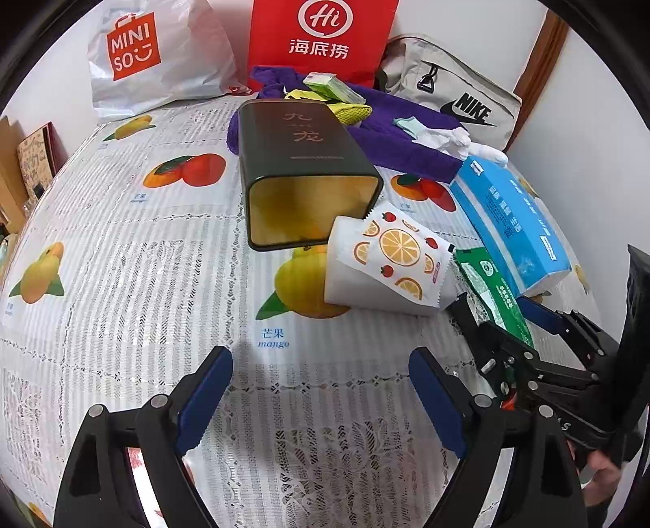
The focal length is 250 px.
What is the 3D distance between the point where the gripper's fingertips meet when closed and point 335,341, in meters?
0.014

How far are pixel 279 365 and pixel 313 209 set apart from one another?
0.091 m

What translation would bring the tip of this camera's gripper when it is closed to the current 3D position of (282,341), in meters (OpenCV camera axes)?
(-0.021, -0.002, 0.005)

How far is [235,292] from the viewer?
14.5 centimetres

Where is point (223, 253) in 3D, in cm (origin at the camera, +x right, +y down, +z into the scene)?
(-6.5, -1.9, 15.8)

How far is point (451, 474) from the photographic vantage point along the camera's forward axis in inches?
4.21

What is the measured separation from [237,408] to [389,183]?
0.236 metres

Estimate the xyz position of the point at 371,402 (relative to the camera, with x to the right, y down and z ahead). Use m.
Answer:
(0.028, 0.068, 0.127)

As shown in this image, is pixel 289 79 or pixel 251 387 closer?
pixel 251 387

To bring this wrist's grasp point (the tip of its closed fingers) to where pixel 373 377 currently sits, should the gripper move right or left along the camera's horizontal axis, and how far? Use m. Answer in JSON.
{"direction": "right", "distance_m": 0.030}

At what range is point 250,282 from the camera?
15.1 cm

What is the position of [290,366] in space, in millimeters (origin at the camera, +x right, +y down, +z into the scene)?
(-16, 46, 129)

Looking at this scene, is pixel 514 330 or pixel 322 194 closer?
pixel 322 194

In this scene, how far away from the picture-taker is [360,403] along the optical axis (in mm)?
126

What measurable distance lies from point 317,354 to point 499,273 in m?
0.192

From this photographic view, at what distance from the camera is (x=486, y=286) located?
185 millimetres

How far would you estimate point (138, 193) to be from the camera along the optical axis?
6.72 inches

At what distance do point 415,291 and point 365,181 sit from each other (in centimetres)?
6.8

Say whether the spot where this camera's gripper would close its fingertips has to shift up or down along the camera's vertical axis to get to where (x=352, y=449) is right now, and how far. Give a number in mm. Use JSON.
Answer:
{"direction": "down", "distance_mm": 55}

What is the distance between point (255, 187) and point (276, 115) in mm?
81

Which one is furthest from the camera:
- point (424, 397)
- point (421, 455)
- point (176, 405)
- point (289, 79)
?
point (289, 79)

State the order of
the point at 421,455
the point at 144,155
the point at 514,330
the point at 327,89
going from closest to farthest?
the point at 421,455
the point at 514,330
the point at 144,155
the point at 327,89

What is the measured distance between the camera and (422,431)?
0.397ft

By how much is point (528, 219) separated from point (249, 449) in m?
0.286

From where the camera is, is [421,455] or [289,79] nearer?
[421,455]

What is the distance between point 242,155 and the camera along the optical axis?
130 mm

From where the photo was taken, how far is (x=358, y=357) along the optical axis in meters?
0.139
